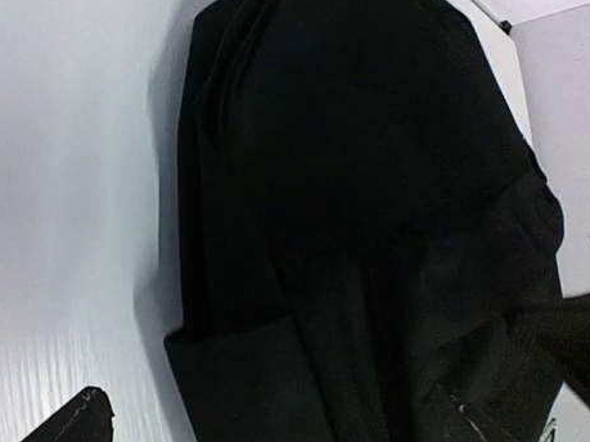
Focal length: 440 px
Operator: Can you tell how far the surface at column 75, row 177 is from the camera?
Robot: 19.0 centimeters
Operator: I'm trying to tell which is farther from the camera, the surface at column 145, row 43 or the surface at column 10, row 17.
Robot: The surface at column 145, row 43
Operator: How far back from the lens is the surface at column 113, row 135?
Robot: 20.5 centimeters
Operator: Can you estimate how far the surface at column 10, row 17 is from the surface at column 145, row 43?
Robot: 7.7 centimeters
